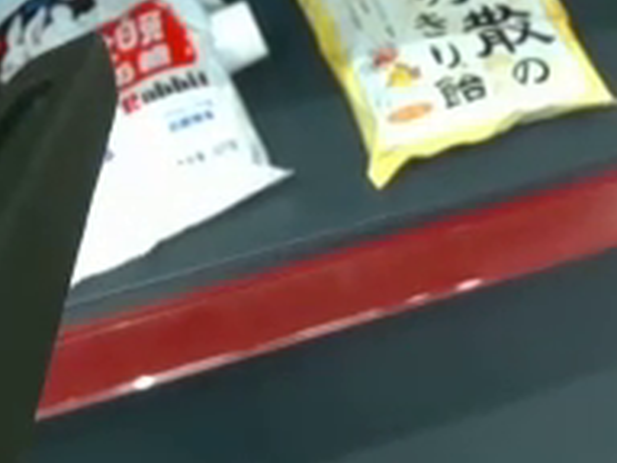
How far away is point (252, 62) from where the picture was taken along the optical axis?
0.560 m

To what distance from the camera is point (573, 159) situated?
0.514 metres

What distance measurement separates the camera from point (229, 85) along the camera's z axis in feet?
1.725

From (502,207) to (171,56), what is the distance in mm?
176

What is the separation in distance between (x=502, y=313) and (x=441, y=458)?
0.138 m

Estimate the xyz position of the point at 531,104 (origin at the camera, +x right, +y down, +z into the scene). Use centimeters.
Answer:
(11.1, -6.3, 51.5)

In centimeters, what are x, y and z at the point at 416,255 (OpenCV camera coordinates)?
(5.3, 1.1, 51.2)

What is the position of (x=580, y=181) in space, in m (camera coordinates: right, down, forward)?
(0.134, -0.024, 0.512)

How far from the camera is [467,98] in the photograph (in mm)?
514

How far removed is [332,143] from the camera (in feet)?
1.732

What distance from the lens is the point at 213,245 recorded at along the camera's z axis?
0.501 metres

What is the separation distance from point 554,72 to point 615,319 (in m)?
0.423

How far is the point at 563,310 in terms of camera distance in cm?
90.5

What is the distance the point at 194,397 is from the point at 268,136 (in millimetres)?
414

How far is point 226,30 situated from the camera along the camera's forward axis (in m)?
0.546

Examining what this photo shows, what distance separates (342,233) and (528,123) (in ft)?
0.365

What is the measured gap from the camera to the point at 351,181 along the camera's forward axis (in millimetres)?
515

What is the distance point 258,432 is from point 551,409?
9.24 inches
